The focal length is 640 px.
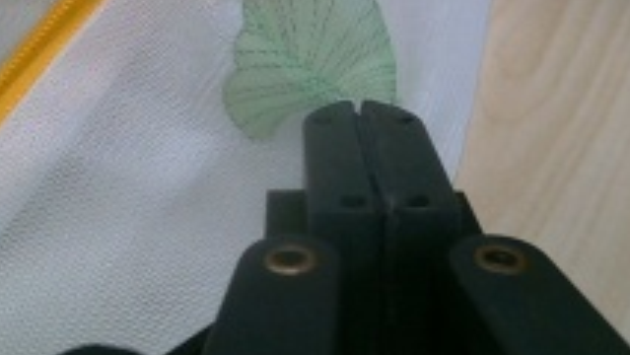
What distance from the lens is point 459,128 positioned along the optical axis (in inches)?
5.88

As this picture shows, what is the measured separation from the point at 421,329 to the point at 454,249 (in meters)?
0.014

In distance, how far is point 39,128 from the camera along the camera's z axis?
12.3 cm

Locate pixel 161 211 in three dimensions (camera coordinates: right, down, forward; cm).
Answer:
(-3.1, 0.7, 12.8)

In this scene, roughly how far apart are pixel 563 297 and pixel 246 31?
108 mm

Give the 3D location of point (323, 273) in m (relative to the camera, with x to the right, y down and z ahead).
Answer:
(0.001, 0.010, 0.072)

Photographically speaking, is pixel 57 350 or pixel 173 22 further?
pixel 173 22

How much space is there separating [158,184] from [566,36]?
116 mm

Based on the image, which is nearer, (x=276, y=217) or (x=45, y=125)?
(x=276, y=217)

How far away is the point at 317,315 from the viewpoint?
0.066 metres

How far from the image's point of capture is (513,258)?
7.5 centimetres

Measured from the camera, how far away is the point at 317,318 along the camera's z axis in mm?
66

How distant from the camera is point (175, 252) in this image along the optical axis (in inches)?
4.88

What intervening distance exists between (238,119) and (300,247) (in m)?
0.073

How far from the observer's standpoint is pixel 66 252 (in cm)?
11.7

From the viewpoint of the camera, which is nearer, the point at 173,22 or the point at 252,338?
the point at 252,338

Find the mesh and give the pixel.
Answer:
[39,57]

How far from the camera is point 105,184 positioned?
12.5 centimetres
